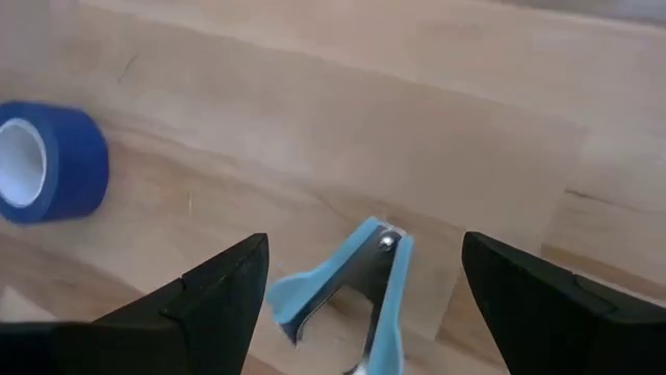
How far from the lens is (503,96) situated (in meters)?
0.12

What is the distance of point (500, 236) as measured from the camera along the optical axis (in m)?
0.12

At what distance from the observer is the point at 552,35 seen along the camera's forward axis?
111 millimetres

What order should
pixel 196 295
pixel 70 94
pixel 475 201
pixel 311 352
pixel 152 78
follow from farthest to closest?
pixel 70 94 → pixel 152 78 → pixel 311 352 → pixel 475 201 → pixel 196 295

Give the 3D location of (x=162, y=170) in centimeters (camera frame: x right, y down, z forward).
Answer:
(-8.9, -0.9, 17.0)

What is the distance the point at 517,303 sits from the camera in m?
0.08

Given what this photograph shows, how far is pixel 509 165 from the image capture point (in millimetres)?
117

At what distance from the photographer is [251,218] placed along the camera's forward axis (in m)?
0.15

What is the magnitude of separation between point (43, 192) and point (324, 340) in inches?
6.06

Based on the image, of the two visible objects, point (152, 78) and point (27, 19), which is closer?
point (152, 78)

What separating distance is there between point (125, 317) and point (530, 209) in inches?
4.71

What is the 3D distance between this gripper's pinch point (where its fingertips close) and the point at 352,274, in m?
0.02

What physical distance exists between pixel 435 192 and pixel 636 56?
0.07m

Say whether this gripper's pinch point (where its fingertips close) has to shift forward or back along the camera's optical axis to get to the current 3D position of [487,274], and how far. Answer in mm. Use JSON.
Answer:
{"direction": "back", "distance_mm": 18}

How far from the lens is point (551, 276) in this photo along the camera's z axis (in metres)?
0.07

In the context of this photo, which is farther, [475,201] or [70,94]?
[70,94]

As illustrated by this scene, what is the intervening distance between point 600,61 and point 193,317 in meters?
0.14

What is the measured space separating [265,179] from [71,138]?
0.10 metres

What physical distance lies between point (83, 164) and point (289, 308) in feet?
0.44

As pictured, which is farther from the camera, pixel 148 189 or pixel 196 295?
pixel 148 189

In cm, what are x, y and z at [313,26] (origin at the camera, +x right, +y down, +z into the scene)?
(-1.0, -6.8, 14.0)

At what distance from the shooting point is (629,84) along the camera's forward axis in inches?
4.12

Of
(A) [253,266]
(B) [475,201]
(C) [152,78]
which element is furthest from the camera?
(C) [152,78]

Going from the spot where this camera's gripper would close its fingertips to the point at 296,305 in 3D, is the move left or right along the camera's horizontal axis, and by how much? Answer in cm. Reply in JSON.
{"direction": "left", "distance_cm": 2.5}

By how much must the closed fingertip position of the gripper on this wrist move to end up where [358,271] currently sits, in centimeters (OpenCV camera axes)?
(-0.3, 1.2, 1.5)

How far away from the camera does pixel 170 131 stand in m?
0.17

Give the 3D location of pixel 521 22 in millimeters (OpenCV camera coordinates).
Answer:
(63, -57, 114)
